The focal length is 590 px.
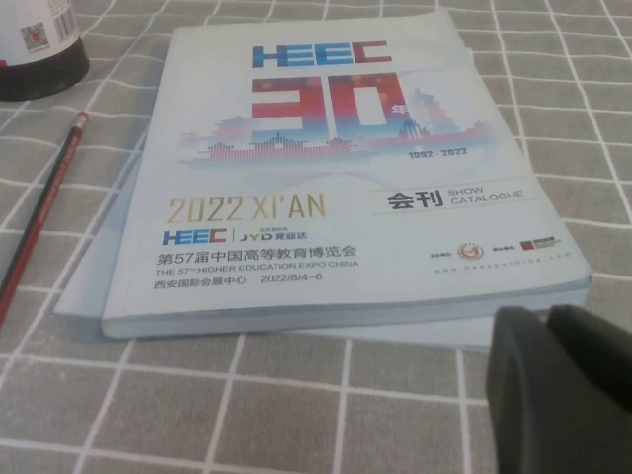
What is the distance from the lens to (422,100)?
38.2 cm

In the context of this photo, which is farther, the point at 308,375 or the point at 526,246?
the point at 526,246

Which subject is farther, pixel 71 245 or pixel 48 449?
pixel 71 245

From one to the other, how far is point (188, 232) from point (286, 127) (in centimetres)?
10.4

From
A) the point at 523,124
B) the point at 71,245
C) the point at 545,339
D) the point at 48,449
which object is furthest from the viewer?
the point at 523,124

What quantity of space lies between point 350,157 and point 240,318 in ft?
0.41

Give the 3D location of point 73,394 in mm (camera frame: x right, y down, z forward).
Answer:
(-98, 63, 251)

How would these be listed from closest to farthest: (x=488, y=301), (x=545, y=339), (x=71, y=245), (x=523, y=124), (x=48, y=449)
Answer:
(x=545, y=339)
(x=48, y=449)
(x=488, y=301)
(x=71, y=245)
(x=523, y=124)

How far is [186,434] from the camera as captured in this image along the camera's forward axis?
0.776 ft

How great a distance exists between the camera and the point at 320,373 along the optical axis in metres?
0.26

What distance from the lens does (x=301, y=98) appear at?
0.39 m

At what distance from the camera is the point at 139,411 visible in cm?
24.4

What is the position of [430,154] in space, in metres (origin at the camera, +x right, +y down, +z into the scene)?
(0.069, -0.051, 0.338)

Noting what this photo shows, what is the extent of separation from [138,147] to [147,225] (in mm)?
98

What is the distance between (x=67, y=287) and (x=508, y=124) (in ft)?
0.94

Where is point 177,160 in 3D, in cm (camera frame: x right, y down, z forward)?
(-7.4, -4.8, 34.0)

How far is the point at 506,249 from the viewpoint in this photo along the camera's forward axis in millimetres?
281

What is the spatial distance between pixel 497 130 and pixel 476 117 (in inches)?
0.70

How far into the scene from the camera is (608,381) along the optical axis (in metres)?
0.09

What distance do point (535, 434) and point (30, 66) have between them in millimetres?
428

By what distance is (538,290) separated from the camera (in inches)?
10.41

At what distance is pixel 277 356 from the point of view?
0.26m

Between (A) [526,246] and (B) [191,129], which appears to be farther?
(B) [191,129]
